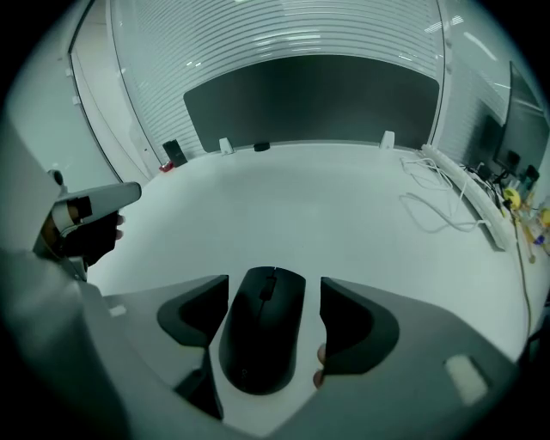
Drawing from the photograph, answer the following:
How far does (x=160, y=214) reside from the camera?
0.864 feet

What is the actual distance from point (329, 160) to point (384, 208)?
0.565 feet

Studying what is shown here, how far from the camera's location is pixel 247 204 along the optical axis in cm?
22.3

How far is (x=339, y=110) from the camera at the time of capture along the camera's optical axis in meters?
0.271

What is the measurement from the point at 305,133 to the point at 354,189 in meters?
0.247

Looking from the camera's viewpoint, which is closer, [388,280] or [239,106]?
[388,280]

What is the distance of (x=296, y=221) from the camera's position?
0.590 ft

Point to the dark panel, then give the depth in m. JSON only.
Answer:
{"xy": [318, 100], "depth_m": 0.265}

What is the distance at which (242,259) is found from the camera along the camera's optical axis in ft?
0.508

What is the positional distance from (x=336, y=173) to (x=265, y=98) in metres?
0.282

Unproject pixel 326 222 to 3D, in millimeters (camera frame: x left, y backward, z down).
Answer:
(-70, -169, 9)

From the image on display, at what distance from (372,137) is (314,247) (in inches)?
15.33

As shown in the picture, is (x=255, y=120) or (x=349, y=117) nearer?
(x=349, y=117)

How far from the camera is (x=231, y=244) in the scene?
0.570ft

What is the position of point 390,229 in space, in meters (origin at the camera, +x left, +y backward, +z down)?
(-0.153, -0.139, 0.019)

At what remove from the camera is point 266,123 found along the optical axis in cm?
33.9

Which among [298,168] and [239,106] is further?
[239,106]

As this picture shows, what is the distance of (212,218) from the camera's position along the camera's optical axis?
21.6 centimetres
